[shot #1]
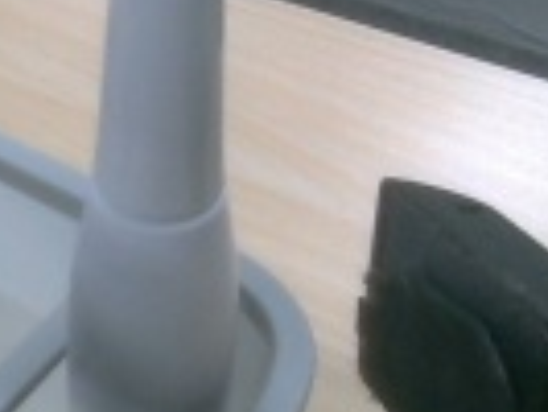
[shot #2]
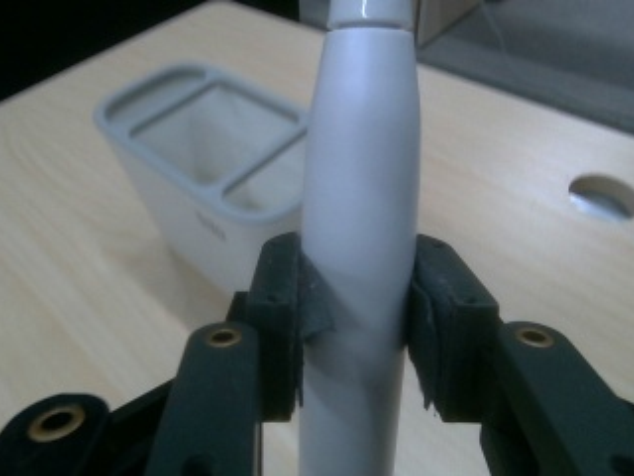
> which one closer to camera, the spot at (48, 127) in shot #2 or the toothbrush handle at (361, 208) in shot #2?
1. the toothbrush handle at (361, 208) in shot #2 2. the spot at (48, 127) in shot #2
1
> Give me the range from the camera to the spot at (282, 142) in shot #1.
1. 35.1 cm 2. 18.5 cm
1
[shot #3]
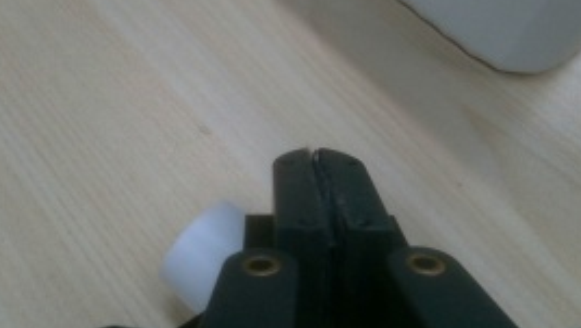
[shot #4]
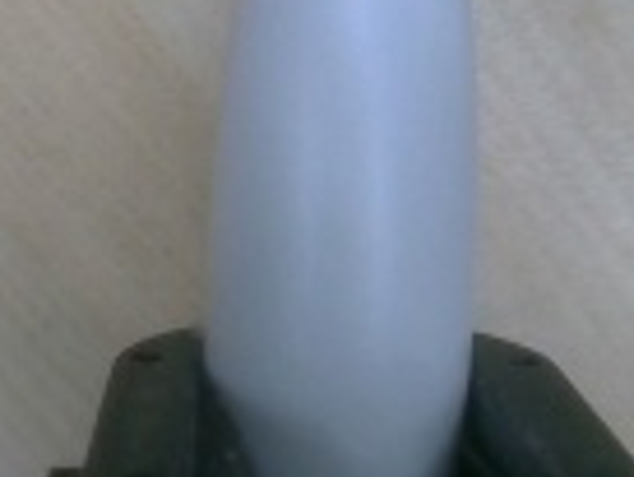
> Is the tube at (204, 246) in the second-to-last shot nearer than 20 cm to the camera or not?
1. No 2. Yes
2
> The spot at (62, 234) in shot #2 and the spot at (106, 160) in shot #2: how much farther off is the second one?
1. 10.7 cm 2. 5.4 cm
2
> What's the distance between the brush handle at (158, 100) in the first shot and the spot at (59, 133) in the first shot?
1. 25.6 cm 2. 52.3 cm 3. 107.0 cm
1
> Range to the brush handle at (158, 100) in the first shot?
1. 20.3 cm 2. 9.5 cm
2
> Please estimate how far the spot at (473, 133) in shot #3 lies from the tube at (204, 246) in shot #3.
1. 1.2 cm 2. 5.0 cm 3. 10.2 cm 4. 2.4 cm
3
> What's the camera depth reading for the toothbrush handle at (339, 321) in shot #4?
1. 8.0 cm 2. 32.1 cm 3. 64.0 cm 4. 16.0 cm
1
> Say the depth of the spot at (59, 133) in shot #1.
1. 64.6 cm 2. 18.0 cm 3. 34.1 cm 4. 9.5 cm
3
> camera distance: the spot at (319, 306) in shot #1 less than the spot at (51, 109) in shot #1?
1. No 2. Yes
2
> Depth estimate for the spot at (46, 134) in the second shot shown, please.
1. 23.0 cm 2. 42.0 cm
2
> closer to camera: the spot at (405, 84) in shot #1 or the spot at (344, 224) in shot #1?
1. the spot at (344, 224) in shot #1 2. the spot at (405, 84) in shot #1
1
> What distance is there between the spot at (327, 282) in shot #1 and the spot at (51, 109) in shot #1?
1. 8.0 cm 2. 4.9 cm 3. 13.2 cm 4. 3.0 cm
3
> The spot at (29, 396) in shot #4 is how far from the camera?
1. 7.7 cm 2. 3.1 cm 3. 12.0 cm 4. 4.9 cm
3
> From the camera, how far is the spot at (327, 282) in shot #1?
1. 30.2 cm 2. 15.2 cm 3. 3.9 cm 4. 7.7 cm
1
